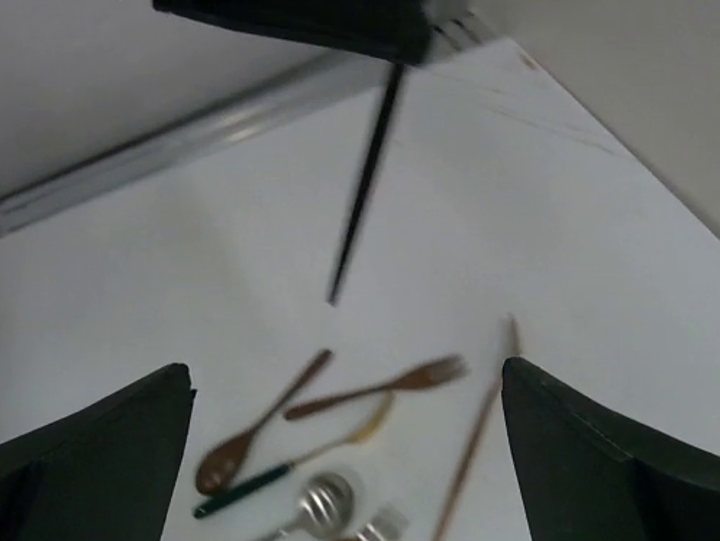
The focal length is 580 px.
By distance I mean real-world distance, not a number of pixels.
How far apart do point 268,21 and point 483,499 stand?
1.297ft

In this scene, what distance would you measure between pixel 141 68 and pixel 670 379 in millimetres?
665

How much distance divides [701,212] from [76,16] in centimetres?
68.2

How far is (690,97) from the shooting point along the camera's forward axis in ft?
1.744

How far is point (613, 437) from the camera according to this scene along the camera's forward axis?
0.292 feet

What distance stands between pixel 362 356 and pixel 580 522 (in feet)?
1.401

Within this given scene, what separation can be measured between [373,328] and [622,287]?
0.240 metres

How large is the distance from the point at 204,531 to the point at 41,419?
187 millimetres

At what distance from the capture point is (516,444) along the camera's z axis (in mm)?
133

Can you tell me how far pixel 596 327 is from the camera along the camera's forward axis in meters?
0.519

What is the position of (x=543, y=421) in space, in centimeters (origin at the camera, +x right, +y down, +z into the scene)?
(3.7, 3.0, 11.3)

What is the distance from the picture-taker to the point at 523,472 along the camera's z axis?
0.418 feet

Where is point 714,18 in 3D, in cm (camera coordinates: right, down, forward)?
(29.4, -20.9, 47.7)

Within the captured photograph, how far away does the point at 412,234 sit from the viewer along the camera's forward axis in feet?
1.923

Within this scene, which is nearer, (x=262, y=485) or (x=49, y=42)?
(x=262, y=485)

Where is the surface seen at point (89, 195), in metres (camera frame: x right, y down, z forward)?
(-0.311, -0.086, 0.663)

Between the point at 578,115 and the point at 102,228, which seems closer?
the point at 102,228

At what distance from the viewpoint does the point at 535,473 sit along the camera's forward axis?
118 mm

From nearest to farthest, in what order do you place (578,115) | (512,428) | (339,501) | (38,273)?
(512,428)
(339,501)
(38,273)
(578,115)

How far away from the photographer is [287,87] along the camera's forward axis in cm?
74.0

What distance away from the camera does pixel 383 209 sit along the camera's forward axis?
0.606 m

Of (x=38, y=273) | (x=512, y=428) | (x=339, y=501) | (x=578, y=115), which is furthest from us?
(x=578, y=115)

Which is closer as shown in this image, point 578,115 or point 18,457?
point 18,457
